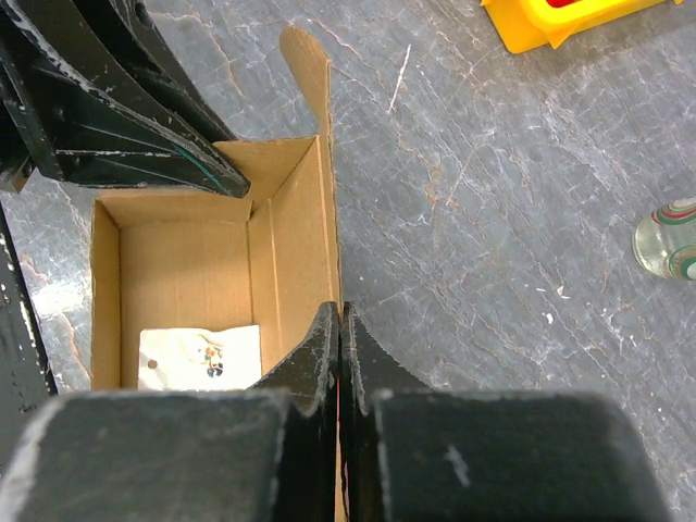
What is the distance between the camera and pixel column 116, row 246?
Somewhere near 10.8 inches.
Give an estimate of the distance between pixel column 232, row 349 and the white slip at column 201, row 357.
Just about 0.8 inches.
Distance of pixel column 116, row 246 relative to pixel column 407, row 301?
I get 8.1 inches.
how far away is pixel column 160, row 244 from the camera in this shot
About 11.1 inches from the camera.
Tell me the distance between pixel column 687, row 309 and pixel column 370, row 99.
Close to 12.7 inches.
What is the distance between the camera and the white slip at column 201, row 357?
Roughly 10.7 inches.
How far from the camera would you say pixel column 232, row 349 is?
About 10.8 inches from the camera.
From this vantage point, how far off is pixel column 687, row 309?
Approximately 14.2 inches.
